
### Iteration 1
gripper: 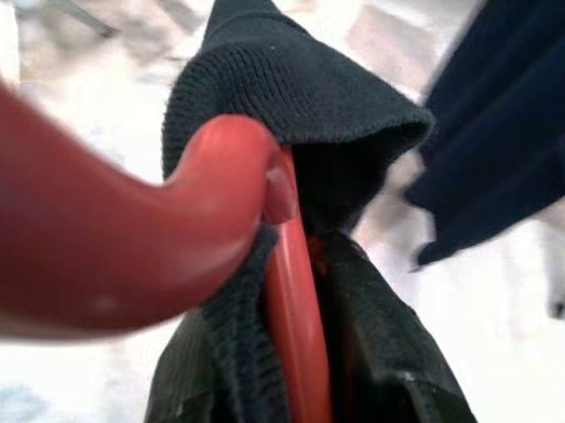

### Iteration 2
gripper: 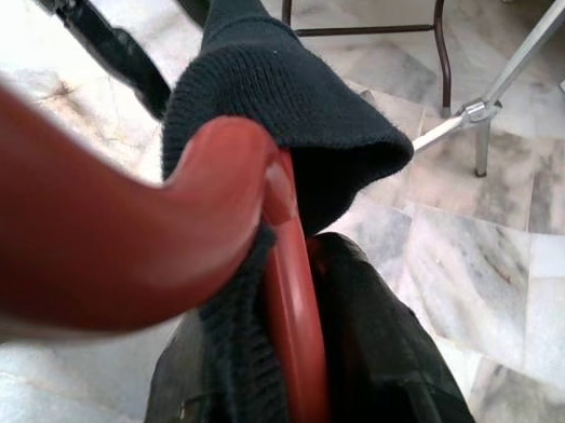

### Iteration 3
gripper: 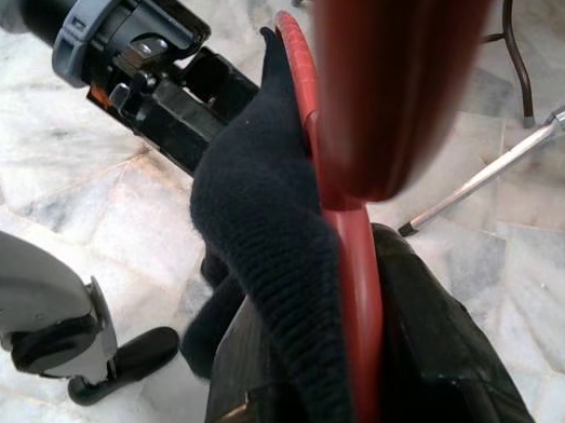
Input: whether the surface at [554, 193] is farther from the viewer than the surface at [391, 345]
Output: Yes
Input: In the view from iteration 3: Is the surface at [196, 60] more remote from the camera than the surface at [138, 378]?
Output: No
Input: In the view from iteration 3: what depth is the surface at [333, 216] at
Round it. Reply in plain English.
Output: I'd say 3 inches.
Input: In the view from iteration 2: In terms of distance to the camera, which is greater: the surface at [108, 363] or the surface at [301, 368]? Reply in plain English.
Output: That would be the surface at [108, 363].
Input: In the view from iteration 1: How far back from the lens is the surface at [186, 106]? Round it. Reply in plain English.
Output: Depth: 3 inches.
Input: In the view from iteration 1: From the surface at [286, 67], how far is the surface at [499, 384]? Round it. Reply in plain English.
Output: It comes to 35 inches.
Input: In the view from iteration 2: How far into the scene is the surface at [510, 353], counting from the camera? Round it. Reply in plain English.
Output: Depth: 37 inches.
